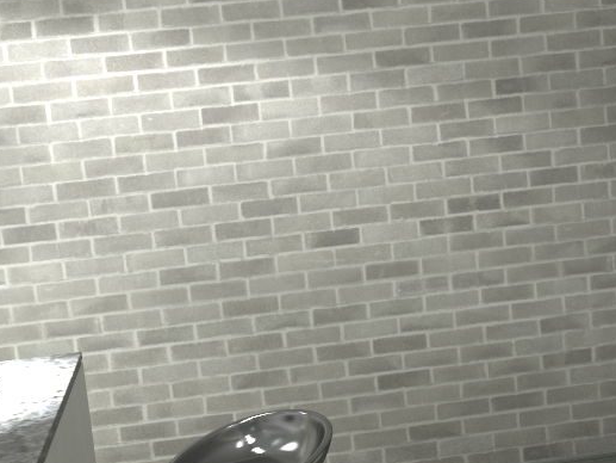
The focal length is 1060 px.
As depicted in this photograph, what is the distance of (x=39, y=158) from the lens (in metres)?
4.68

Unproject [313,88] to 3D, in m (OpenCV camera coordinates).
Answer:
(0.03, -0.64, 4.84)

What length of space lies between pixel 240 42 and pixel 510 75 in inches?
49.5

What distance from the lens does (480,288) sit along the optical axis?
5.00 metres

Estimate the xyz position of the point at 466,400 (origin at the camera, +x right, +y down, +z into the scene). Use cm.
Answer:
(76, 81, 502)

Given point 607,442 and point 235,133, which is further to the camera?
point 607,442

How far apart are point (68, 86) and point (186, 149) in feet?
1.91

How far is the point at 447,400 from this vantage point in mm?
5006

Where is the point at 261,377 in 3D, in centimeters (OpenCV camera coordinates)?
(-22, 68, 487)

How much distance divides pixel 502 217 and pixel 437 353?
705mm

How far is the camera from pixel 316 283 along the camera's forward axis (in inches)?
192

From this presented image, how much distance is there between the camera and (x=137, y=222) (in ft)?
15.6

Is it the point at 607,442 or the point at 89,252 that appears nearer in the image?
the point at 89,252

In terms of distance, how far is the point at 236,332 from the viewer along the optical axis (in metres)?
4.85

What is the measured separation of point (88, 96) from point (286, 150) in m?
0.91

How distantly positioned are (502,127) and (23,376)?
2.61 m

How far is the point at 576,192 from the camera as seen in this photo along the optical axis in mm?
5044

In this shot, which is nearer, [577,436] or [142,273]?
[142,273]

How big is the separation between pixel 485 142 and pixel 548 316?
2.90 ft

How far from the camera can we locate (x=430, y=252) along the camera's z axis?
4958 mm

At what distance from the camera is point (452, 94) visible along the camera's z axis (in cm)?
493
